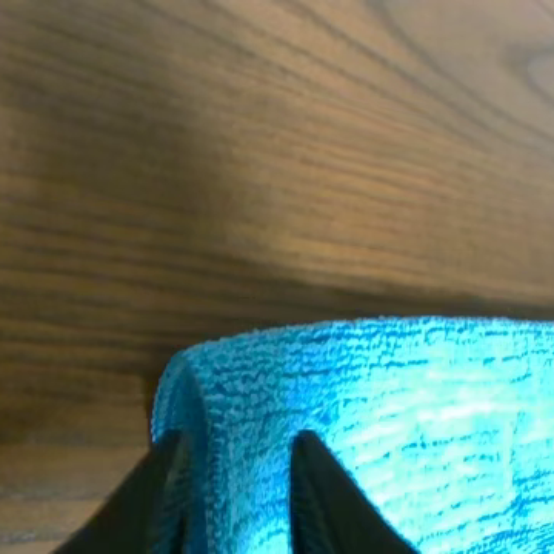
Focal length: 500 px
Q: Can you tell me the distance from the gripper's fingers to the cloth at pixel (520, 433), in metres?
A: 0.147
